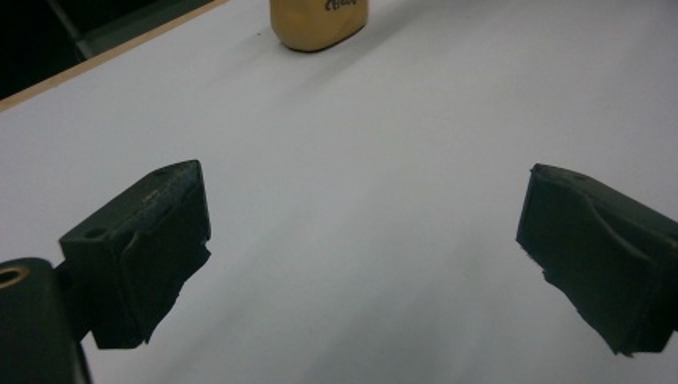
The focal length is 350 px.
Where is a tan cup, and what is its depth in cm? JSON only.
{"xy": [312, 23], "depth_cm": 26.6}
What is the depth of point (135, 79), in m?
0.314
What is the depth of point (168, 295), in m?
0.077
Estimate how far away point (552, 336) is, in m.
0.115
